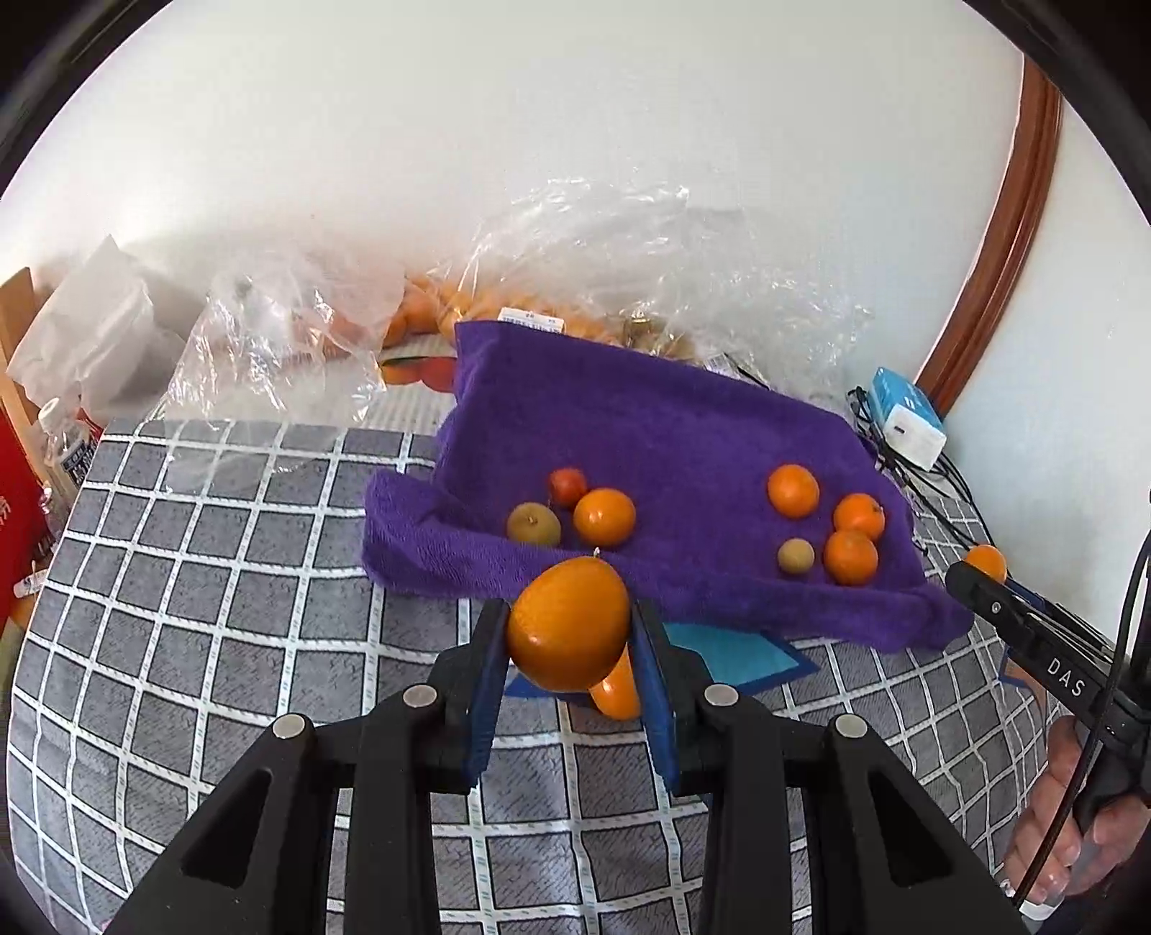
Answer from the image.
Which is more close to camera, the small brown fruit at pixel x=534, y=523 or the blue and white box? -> the small brown fruit
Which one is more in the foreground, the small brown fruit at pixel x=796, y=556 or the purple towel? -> the small brown fruit
